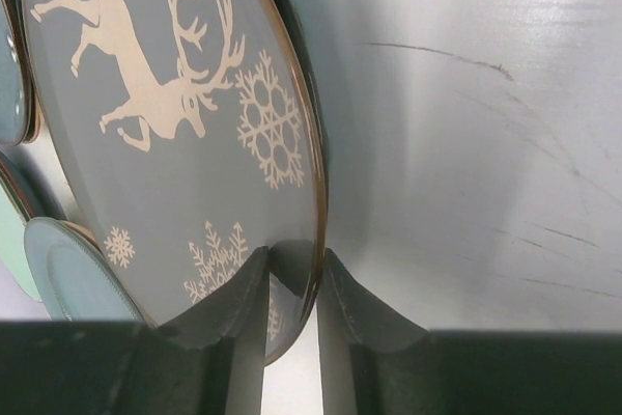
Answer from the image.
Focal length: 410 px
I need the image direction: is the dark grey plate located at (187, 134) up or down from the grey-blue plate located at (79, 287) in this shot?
up
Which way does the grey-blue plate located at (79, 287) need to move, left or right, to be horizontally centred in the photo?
right
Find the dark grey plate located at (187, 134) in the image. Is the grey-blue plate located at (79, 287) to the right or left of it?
left
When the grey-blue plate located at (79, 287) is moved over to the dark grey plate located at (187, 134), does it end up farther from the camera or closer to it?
closer
